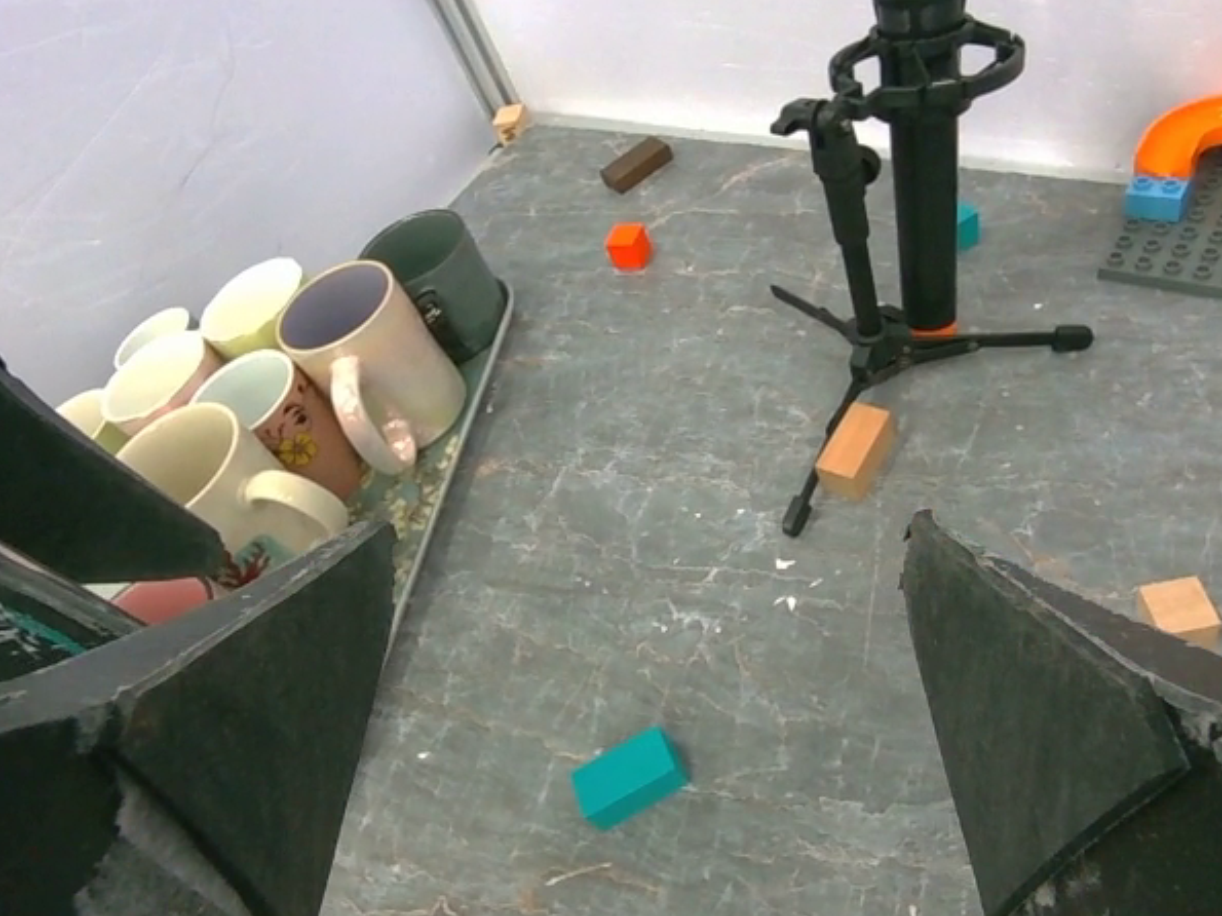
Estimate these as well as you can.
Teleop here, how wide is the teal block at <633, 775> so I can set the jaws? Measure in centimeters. 3.3 cm.
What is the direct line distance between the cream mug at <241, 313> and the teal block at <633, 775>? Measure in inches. 16.7 in.
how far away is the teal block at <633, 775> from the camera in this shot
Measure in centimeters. 42.2 cm.
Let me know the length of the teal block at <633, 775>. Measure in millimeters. 53 mm.
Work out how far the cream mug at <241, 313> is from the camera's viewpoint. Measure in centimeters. 62.1 cm.
